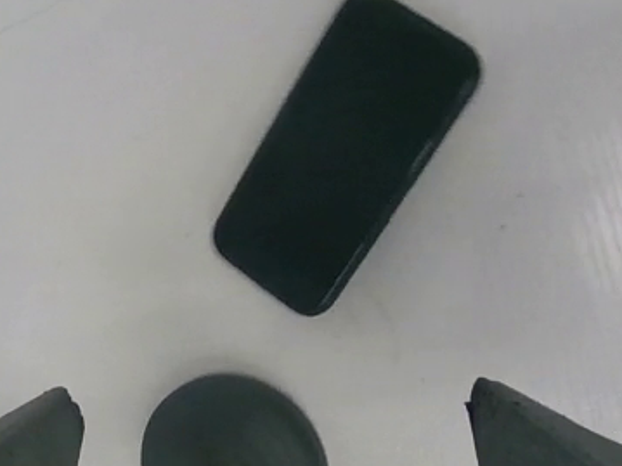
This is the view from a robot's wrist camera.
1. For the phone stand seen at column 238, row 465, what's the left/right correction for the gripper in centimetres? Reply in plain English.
Just about 2.2 cm to the left.
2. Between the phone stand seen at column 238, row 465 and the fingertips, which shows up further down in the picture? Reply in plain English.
In the picture, the phone stand seen at column 238, row 465 appears further down.
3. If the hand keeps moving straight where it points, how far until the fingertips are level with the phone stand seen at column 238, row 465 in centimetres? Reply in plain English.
9.2 cm forward.
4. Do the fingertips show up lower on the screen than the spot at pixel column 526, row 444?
No.
